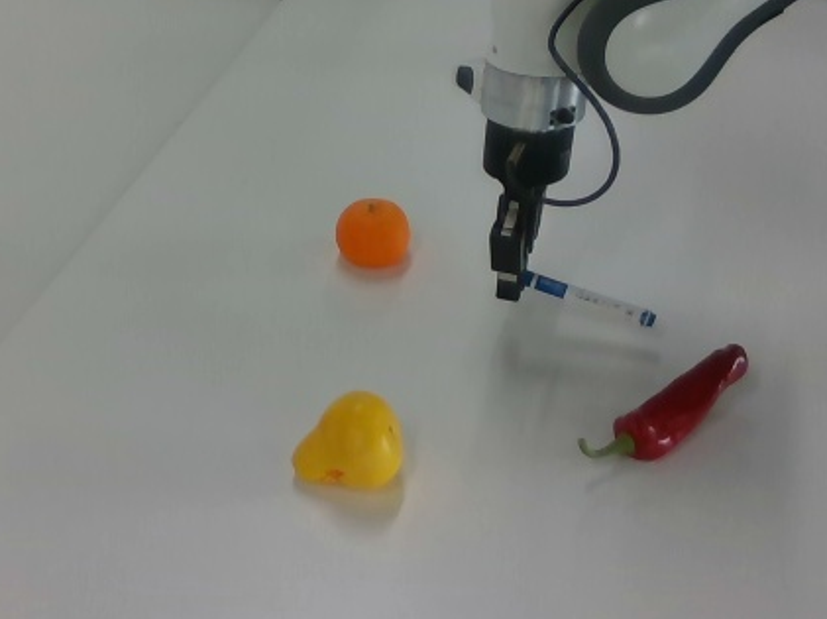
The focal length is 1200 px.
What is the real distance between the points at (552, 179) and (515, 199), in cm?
3.5
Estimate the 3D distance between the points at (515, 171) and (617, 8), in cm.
20.0
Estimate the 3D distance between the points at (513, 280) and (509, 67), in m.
0.21
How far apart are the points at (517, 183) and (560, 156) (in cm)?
4.2
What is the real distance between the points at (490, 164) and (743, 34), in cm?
25.3
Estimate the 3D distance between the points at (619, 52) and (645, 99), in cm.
4.1
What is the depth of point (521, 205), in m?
1.02
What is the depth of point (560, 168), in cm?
101.5
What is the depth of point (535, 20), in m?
0.94
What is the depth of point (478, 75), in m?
1.01
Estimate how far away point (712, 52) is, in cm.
83.5
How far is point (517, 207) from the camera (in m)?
1.03
